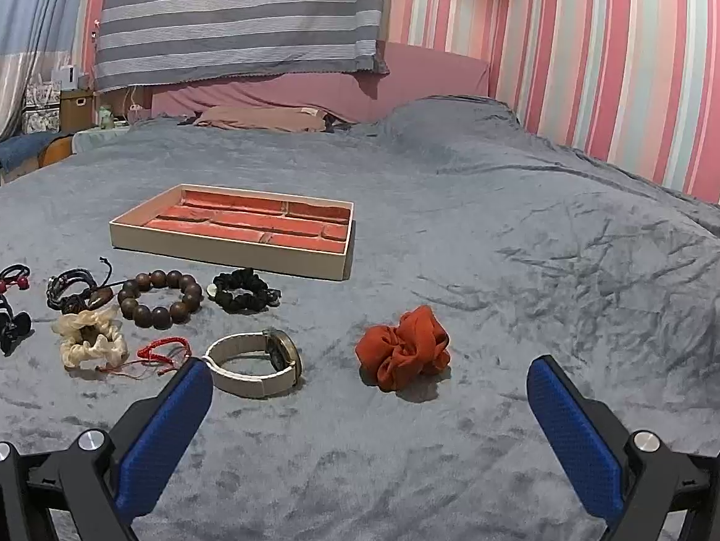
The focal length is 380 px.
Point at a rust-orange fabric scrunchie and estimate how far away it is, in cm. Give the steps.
Position in the image: (404, 346)
Opposite edges: (392, 326), (416, 382)
Size in the image = √((416 − 392)² + (382 − 326)²) = 61 px
True size ≈ 5.1 cm
Depth = focal length × true size / size in the image = 380 × 5.1 / 61 = 31.8 cm
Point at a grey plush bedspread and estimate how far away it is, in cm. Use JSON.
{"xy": [490, 417], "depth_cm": 27.2}
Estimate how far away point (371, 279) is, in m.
0.469
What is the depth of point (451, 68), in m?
2.066
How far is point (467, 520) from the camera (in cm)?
18.5
